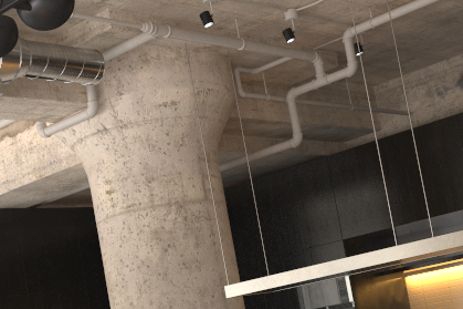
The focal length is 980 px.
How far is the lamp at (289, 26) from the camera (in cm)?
752.0
